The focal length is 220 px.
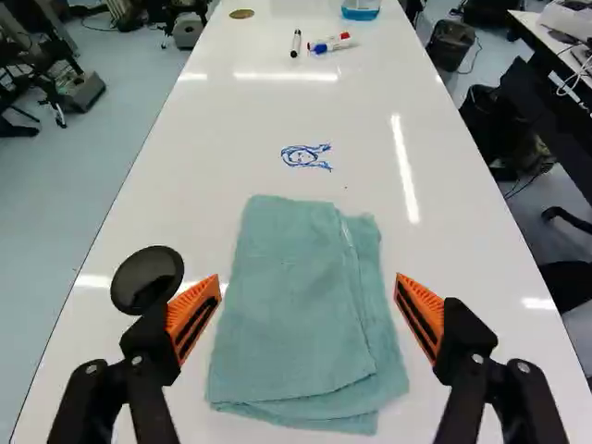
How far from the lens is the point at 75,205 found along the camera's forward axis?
129.1 cm

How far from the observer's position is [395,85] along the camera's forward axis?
0.479 meters

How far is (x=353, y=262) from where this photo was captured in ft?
0.838

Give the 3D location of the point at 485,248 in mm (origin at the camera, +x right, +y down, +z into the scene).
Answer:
(239, 24, 290)

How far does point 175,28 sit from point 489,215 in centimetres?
292.8

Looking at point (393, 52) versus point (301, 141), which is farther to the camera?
point (393, 52)

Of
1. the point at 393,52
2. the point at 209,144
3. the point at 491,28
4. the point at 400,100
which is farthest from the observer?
the point at 491,28

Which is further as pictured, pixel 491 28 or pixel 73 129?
pixel 491 28

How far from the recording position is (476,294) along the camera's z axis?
0.259 metres

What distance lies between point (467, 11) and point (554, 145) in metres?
2.977

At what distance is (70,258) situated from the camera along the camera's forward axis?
1128 millimetres

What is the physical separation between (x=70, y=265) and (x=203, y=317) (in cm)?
149.5

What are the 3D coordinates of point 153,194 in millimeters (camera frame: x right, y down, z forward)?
(-236, -56, 340)

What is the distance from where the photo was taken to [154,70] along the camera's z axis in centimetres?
200.0

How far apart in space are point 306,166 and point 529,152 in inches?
63.14

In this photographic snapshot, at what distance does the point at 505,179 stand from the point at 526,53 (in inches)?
76.94

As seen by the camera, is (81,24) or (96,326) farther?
(81,24)

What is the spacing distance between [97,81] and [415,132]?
2.578 meters

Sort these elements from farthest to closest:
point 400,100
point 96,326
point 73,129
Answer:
1. point 73,129
2. point 400,100
3. point 96,326

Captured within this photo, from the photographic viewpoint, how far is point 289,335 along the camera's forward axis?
8.46 inches

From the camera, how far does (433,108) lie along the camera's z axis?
0.439m

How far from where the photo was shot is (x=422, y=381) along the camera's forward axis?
0.673ft

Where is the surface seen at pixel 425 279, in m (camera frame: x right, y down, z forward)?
(0.149, 0.061, 0.271)
